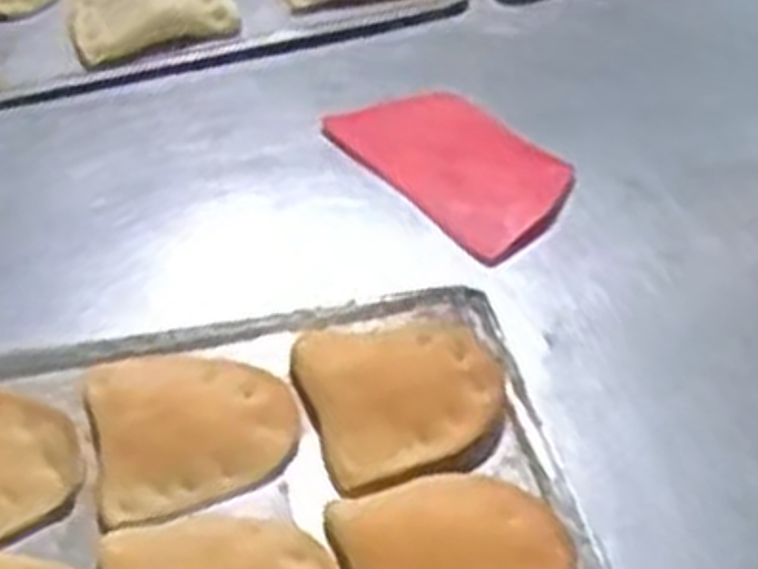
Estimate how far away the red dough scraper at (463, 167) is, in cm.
88.5
